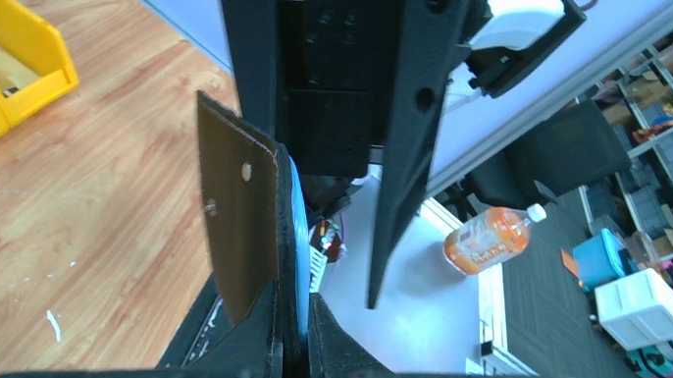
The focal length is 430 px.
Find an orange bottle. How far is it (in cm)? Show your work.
Location: (488, 241)
Edges: (449, 262), (543, 209)
Span in pixels = √((543 - 449)² + (262 - 209)²) = 108 px
Real span ≈ 20.5 cm
Distance from the camera = focal length × real span / span in pixels = 430 × 20.5 / 108 = 81.6 cm
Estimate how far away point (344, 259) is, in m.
0.723
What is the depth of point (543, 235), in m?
3.674
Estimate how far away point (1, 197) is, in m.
0.452
